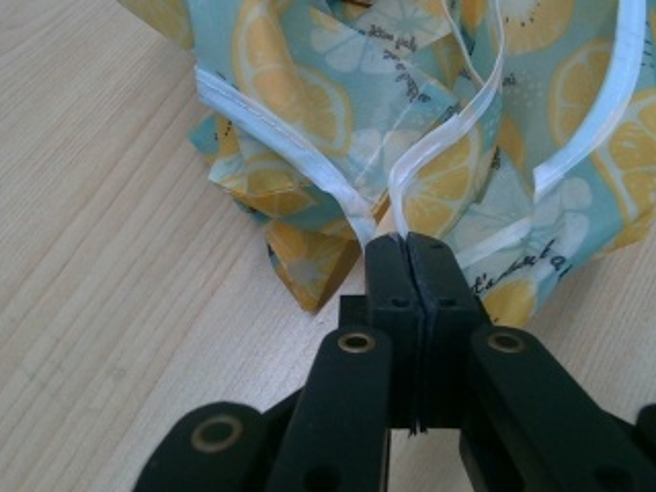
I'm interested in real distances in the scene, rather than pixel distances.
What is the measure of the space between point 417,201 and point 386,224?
1.2cm

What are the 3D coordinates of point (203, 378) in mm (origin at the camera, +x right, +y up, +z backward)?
(-47, -50, -171)

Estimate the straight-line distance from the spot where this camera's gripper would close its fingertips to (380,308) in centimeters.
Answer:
3.3

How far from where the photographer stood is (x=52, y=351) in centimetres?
18.4

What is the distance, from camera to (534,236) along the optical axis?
11.8cm

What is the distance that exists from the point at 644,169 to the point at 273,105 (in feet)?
0.327

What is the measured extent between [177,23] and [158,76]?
0.064 metres

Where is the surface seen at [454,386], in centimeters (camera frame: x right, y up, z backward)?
(2.3, -2.6, -8.1)

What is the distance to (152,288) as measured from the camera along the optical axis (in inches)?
7.29

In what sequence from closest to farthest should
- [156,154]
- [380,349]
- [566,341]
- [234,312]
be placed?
[380,349] < [566,341] < [234,312] < [156,154]

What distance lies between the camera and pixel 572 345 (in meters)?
0.154

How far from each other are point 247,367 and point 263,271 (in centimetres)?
3.7

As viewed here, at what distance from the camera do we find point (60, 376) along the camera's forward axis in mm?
181

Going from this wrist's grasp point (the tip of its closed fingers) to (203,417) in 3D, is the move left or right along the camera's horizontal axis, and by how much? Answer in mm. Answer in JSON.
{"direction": "left", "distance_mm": 34}

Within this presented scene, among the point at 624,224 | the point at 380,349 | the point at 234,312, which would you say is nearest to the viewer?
the point at 380,349

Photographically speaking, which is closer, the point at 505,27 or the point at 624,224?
the point at 624,224

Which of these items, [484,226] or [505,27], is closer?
[484,226]

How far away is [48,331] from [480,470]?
7.15 inches

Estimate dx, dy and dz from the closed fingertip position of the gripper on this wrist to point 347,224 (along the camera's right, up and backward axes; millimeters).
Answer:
(-11, 14, -25)

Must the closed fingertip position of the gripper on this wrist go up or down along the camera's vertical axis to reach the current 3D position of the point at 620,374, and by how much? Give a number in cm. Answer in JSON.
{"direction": "down", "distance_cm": 3.8}

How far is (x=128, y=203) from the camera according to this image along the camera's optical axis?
7.79 inches

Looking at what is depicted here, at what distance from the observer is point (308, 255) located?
6.26 inches

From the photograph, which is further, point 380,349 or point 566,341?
point 566,341

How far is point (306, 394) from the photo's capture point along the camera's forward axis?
0.062 m

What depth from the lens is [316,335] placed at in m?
0.169

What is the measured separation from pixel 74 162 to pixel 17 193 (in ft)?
0.095

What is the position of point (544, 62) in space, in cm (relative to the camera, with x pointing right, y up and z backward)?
(7.4, 6.2, -14.6)
